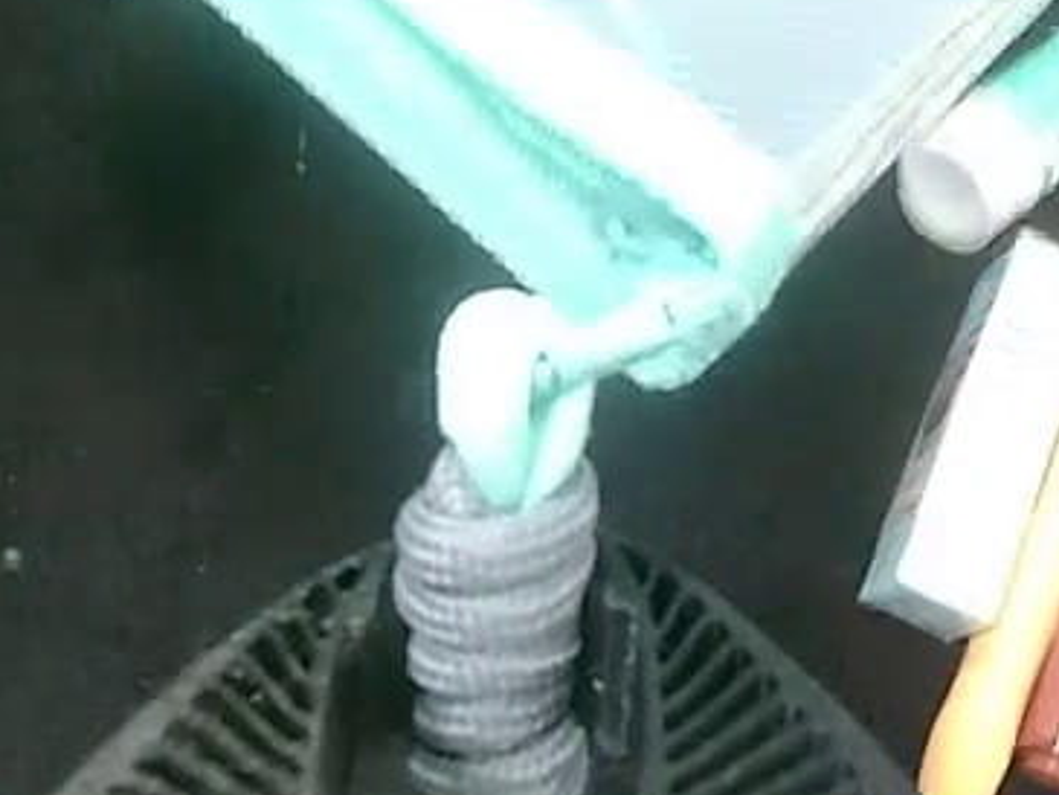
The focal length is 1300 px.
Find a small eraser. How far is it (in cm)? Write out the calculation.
Position in the image: (982, 436)
Endpoints: (918, 629), (1052, 243)
Span in pixels = √((1052 − 918)² + (629 − 243)²) = 409 px
True span ≈ 6.5 cm
Depth = focal length × true span ÷ span in pixels = 1300 × 6.5 ÷ 409 = 20.7 cm
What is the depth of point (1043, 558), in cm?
19.3
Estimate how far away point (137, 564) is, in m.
0.179
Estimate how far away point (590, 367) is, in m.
0.119
